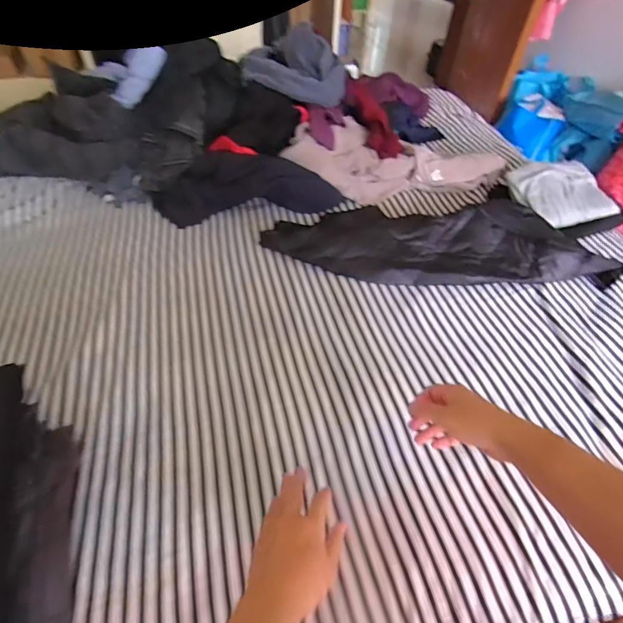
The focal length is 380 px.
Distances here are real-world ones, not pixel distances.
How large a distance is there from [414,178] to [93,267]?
0.815 meters

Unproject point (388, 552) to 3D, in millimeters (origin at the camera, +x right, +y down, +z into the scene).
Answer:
(97, 304, 482)

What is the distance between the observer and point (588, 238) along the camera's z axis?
931 millimetres

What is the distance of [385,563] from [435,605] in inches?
2.65

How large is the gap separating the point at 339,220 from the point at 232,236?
0.264 meters

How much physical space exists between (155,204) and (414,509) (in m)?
0.885

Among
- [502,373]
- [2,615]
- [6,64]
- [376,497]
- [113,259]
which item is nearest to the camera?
[2,615]

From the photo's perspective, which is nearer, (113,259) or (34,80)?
(113,259)

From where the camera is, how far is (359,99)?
102.3 centimetres

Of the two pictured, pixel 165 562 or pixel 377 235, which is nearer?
pixel 165 562

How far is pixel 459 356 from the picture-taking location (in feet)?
2.236

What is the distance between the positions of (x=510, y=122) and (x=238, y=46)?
1285mm

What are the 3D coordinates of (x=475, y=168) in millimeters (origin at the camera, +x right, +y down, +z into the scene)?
(410, -358, 959)

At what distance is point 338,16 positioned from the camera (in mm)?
1619

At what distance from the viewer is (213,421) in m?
0.607

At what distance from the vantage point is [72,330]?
0.735m

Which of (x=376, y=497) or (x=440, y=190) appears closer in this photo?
(x=376, y=497)

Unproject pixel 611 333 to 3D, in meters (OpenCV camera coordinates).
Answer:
(0.561, 0.041, 0.715)

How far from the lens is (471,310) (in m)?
0.759

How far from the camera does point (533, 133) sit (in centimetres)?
174.8

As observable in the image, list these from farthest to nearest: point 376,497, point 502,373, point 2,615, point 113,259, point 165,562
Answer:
point 113,259
point 502,373
point 376,497
point 165,562
point 2,615

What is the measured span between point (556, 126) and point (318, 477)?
191.4 cm

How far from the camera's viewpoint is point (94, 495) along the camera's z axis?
52.6 cm
